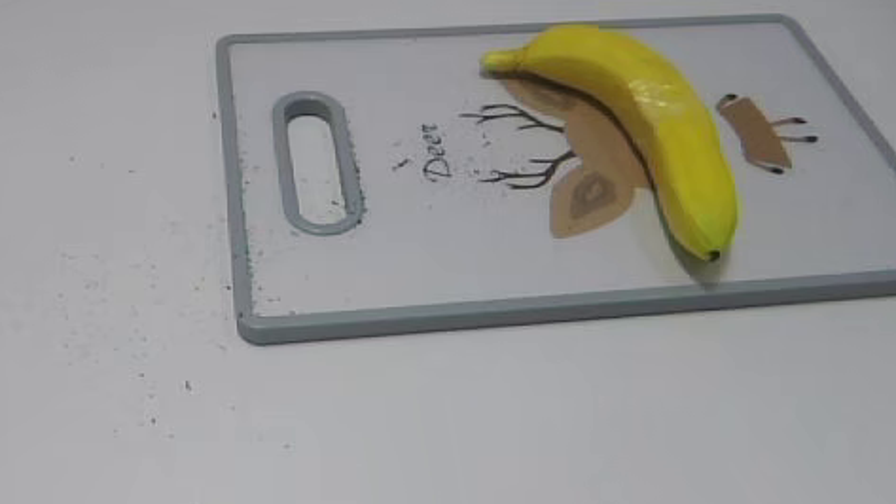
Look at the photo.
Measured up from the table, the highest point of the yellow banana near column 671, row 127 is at 1.6 in.
